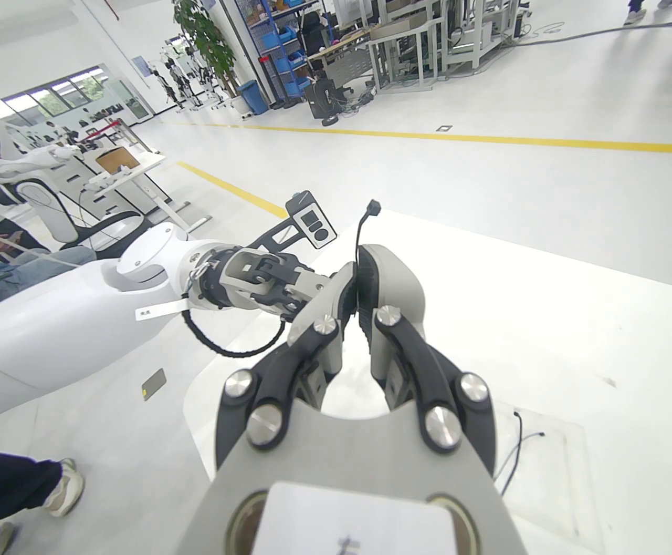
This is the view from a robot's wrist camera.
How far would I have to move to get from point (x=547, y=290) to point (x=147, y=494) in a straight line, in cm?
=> 177.5 cm
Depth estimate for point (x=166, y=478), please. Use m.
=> 1.088 m
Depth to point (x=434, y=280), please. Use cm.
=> 44.9 cm
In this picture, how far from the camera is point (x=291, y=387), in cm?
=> 6.7 cm
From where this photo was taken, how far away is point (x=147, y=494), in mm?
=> 1069 mm
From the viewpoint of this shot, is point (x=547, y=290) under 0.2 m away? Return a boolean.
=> False
